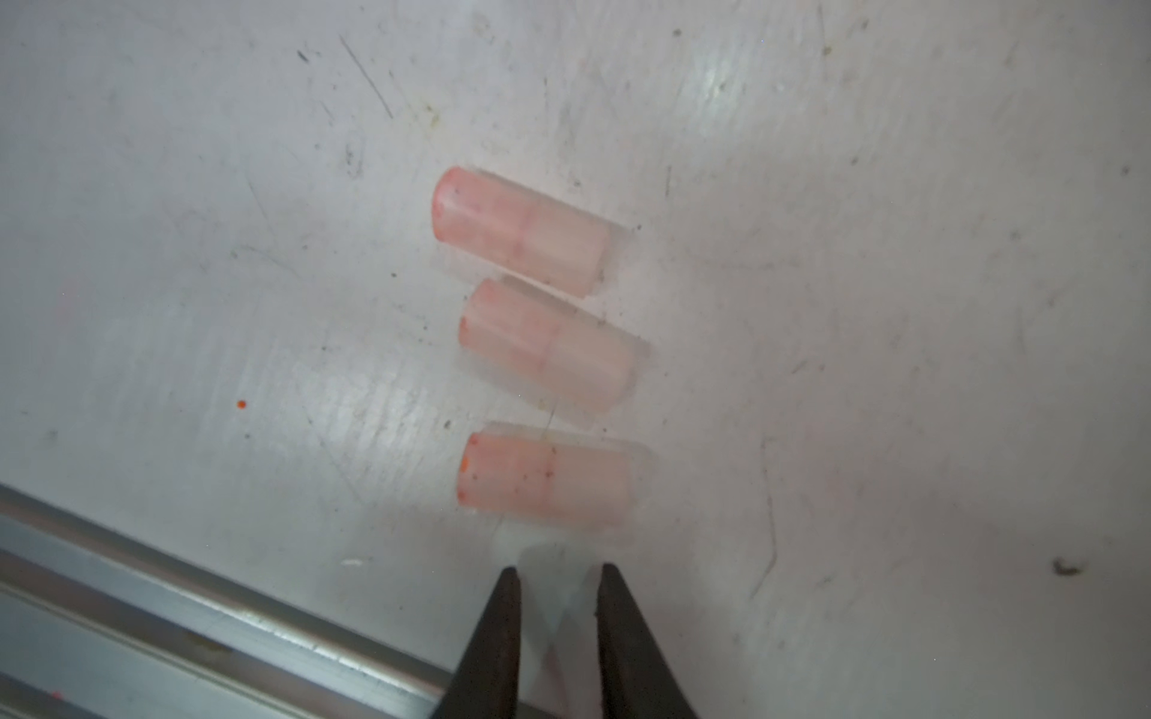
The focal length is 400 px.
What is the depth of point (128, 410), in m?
0.100
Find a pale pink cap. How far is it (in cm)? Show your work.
Location: (493, 218)
Opposite edges: (433, 196), (602, 262)
Size in pixels = sqrt((602 - 433)^2 + (262 - 196)^2) = 181 px
Real size: about 4.2 cm
Depth = focal length * real size / size in pixels = 400 * 4.2 / 181 = 9.3 cm
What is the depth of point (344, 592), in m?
0.100
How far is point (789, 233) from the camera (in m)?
0.092
